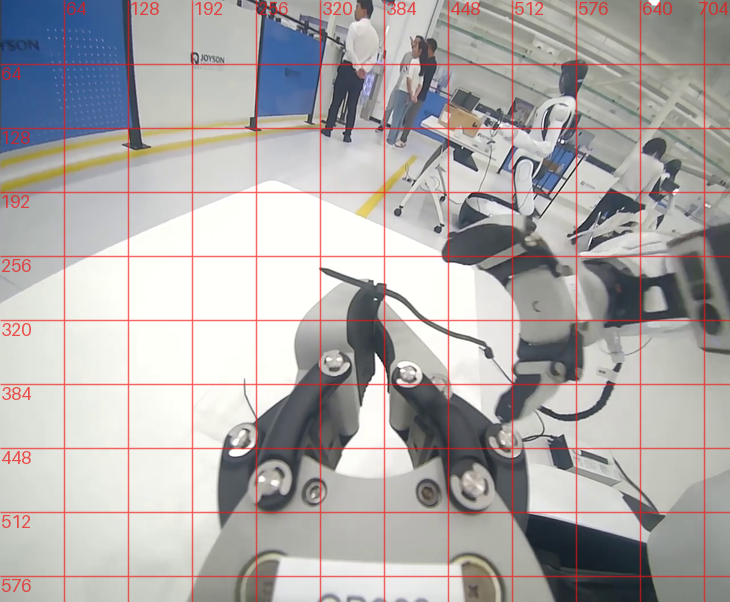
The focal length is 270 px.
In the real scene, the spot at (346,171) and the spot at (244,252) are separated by 9 feet, point to point.
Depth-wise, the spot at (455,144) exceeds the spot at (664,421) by 2 feet.
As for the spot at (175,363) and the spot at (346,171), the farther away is the spot at (346,171).
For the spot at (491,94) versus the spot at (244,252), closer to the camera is the spot at (244,252).
